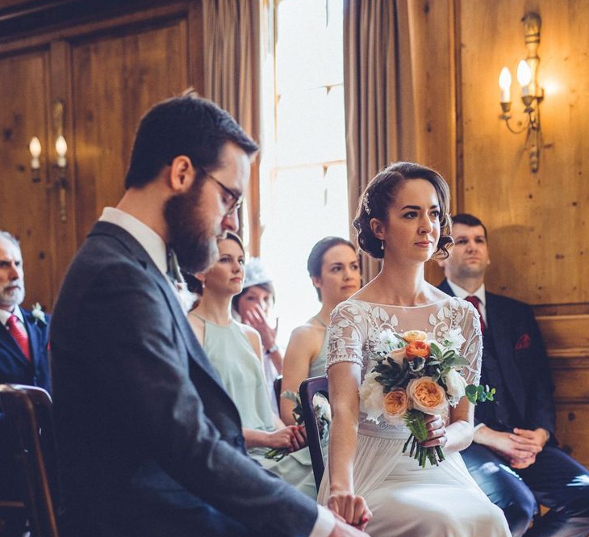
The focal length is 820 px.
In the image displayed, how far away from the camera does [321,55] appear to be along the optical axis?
6.16 meters

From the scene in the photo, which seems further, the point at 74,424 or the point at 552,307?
the point at 552,307

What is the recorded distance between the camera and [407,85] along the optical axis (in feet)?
17.5

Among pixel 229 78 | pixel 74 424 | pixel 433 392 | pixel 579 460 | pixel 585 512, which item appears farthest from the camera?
pixel 229 78

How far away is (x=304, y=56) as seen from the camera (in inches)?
245

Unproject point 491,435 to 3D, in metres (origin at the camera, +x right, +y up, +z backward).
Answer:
(0.99, -0.84, -4.10)

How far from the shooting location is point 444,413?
2731mm

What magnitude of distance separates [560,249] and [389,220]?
7.54 feet

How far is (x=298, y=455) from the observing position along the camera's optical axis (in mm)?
3407

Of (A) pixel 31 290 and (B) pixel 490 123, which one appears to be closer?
(B) pixel 490 123

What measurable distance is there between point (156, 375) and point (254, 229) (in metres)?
4.53

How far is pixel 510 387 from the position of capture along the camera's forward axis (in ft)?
14.4

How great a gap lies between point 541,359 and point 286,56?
122 inches

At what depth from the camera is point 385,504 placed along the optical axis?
254cm

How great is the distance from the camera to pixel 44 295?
6.97m

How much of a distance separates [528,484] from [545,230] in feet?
5.25

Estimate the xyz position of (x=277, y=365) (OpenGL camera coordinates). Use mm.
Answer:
(-104, -579, -4887)

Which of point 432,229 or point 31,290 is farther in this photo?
point 31,290

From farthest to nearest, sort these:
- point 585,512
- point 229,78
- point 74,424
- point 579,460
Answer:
point 229,78 > point 579,460 > point 585,512 > point 74,424

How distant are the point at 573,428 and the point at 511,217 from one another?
1.31 meters

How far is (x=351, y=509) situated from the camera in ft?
7.49

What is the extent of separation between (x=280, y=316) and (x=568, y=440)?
88.8 inches

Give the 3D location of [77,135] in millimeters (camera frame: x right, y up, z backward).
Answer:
(-1839, 1130, -6945)
